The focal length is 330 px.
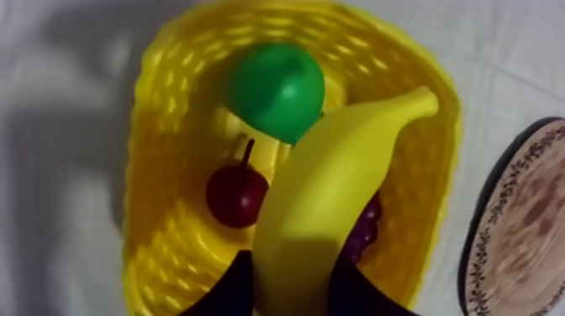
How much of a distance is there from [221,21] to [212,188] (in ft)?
0.400

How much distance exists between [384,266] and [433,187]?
77mm

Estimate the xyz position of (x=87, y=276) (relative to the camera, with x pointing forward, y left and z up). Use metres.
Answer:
(0.282, 0.204, -0.121)

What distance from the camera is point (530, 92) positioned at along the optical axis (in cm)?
30.1

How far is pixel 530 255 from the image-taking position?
0.343 meters

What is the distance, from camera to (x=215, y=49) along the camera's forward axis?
0.676ft

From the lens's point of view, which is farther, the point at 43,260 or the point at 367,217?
the point at 43,260

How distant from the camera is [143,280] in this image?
17.9cm

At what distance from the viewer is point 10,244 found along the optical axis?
26.6 cm

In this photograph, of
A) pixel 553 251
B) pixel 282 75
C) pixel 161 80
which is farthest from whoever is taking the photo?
pixel 553 251

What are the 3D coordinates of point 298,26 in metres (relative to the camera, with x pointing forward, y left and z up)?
(0.199, -0.011, 0.087)

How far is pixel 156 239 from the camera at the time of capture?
20.2 cm

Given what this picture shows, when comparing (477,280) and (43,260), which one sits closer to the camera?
(43,260)

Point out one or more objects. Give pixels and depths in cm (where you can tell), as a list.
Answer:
- curved yellow toy banana (335,185)
- yellow latticed basket (147,126): 17.0 cm

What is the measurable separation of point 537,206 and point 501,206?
8.5 centimetres

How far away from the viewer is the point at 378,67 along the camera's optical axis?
21.7 cm

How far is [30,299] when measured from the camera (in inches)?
10.99

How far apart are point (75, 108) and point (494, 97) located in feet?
1.396
